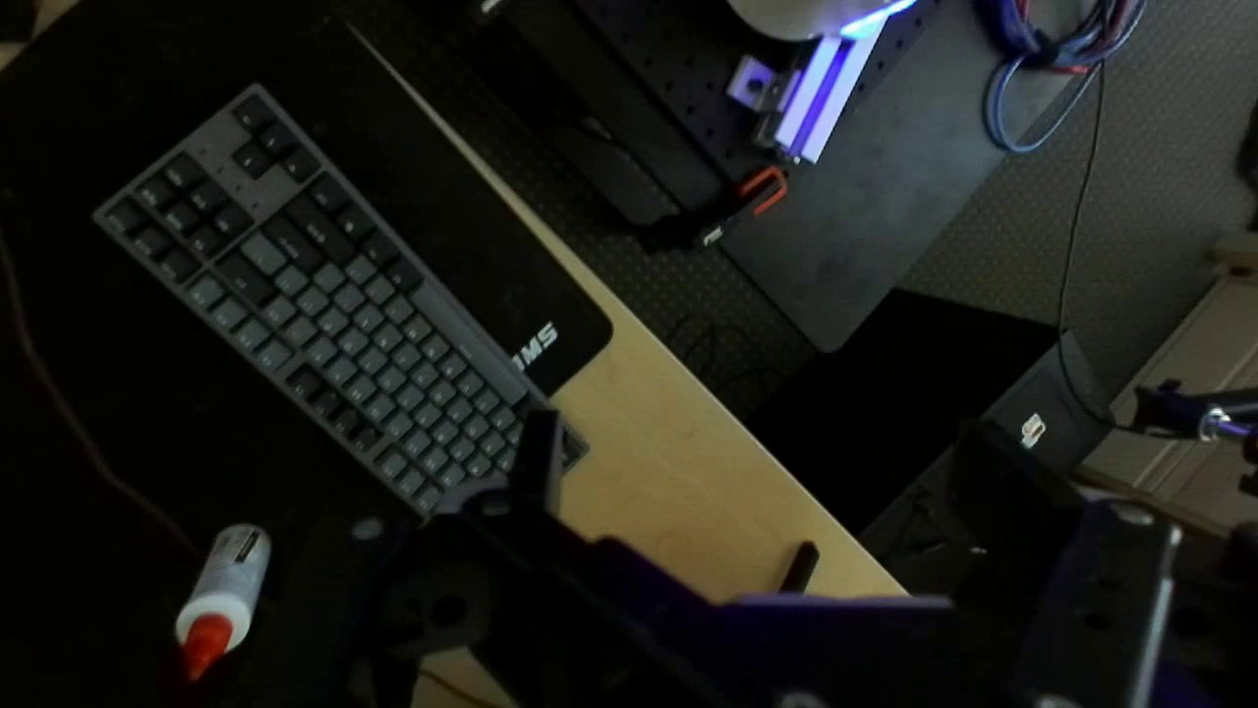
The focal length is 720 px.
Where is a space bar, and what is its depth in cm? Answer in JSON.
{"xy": [499, 377], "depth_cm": 55.4}
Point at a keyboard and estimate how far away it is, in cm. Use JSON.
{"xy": [242, 219], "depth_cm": 48.2}
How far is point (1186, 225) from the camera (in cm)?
188.9
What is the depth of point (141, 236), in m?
0.46
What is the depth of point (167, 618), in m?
0.55
